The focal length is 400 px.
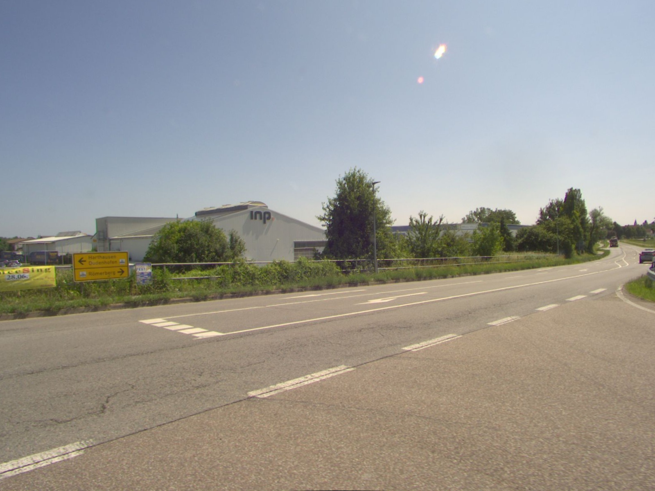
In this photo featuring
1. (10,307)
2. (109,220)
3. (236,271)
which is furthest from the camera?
(109,220)

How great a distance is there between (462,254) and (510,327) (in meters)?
31.1

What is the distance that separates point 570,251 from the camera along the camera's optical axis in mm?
73737

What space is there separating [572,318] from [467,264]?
27.9 metres

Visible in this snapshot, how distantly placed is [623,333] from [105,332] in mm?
10010

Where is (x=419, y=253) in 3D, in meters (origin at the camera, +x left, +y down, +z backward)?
(-7.95, 0.70, -34.34)

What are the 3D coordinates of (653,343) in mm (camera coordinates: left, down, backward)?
(-5367, 1551, -6441)

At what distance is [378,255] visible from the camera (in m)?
27.6

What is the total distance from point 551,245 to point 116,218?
70880 millimetres

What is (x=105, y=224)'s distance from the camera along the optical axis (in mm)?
63315

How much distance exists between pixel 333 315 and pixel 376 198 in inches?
815

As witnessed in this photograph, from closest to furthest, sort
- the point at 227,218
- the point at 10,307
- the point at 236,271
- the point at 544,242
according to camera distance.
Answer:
the point at 10,307, the point at 236,271, the point at 227,218, the point at 544,242

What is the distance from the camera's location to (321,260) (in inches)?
985

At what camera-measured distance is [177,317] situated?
33.3 feet

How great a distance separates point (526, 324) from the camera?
849 centimetres

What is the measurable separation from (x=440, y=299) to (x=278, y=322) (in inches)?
257

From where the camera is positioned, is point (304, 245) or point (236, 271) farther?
point (304, 245)

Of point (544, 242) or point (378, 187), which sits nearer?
point (378, 187)

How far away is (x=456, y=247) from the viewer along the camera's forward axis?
37.3 m

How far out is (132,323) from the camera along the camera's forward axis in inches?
365

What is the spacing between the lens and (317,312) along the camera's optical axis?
10678mm

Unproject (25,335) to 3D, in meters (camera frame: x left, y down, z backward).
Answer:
(5.92, 1.70, -8.03)
